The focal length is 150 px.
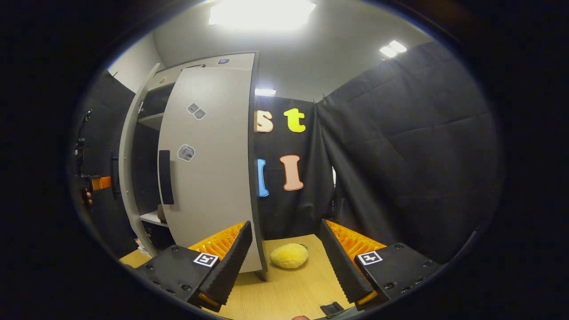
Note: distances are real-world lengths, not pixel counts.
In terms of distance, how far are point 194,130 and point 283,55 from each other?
1.35 meters

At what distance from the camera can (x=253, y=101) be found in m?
0.39

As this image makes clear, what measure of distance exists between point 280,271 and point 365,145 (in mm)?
948

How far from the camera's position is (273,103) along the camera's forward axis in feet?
4.01

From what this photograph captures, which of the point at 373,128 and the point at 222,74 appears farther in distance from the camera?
the point at 373,128

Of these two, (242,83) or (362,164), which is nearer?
(242,83)

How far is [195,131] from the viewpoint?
35.9 cm

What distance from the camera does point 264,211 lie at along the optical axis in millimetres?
1007

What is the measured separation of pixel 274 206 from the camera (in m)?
1.04

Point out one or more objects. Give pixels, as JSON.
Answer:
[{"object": "wooden tabletop", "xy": [289, 289]}]

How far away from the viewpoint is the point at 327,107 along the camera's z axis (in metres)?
1.17

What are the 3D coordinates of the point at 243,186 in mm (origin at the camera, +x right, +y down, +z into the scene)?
(-119, 73, 390)

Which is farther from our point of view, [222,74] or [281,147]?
[281,147]

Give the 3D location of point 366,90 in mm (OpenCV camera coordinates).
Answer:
(547, -563, 732)

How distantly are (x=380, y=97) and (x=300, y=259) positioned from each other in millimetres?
1099

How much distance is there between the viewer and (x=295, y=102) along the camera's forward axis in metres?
1.29

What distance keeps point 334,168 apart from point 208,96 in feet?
3.40

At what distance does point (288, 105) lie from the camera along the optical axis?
4.130ft
